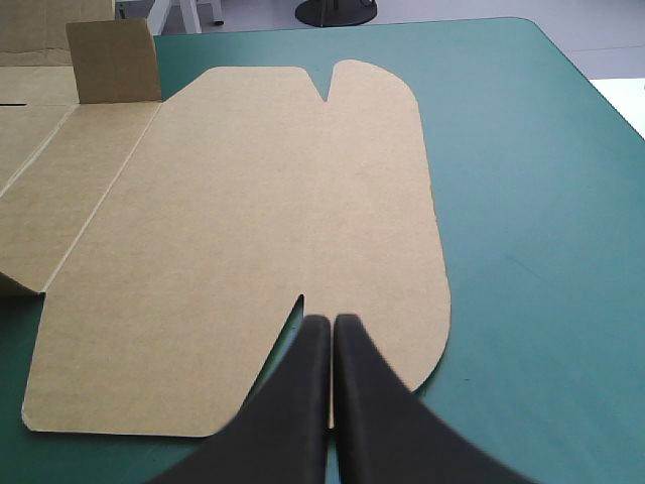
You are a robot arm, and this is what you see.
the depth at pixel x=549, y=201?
approximately 41.4 cm
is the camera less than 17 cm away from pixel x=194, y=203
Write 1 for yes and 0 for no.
0
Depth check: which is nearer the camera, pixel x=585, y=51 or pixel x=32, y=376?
pixel x=32, y=376
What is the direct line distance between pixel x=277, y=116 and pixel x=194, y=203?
approximately 15.0 cm
